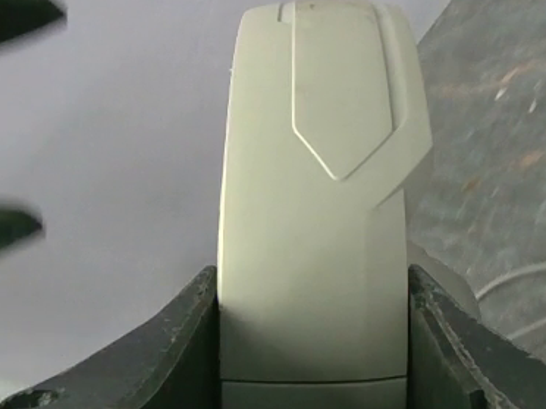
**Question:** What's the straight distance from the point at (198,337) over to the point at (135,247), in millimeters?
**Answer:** Approx. 700 mm.

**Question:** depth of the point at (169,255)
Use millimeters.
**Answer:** Approx. 809 mm.

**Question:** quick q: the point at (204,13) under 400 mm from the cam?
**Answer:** Nope.

